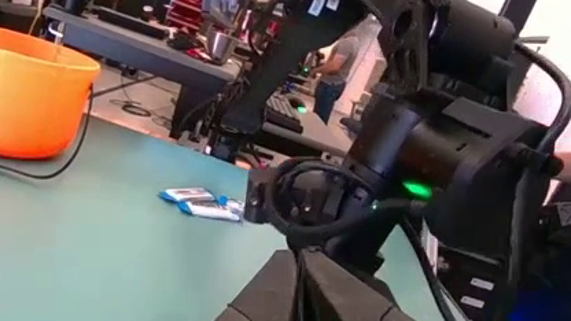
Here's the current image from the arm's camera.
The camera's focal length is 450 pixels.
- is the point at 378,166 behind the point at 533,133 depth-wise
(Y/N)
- Y.
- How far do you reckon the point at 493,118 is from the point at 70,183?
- 49 cm.
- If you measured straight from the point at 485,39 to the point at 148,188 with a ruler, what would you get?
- 48 cm.
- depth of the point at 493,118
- 25 cm.
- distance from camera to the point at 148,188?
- 62 cm.
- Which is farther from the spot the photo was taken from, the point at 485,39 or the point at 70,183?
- The point at 70,183.
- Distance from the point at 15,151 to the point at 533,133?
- 55 cm.
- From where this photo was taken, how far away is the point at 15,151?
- 54 cm.
